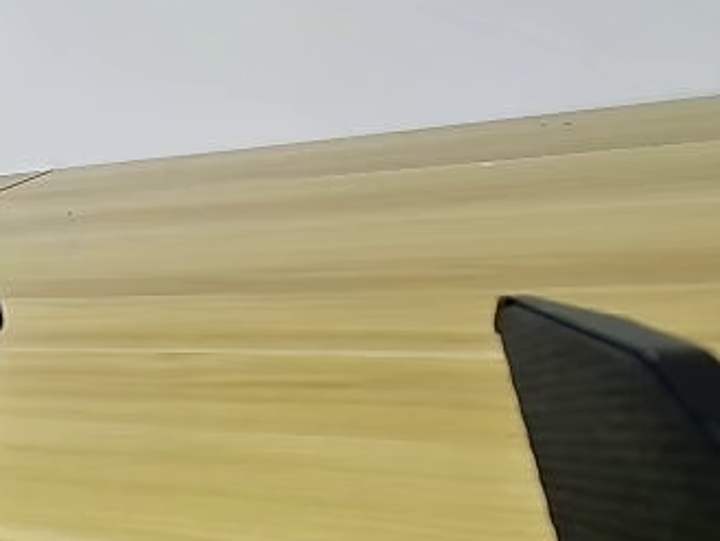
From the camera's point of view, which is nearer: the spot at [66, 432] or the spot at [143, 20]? The spot at [66, 432].
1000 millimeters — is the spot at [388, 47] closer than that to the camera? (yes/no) Yes.
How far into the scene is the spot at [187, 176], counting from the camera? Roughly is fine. 576 millimeters.
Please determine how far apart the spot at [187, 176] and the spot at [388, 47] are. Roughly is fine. 206 millimeters.
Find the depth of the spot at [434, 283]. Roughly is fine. 323 millimeters.
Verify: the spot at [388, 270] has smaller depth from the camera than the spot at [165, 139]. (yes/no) Yes.
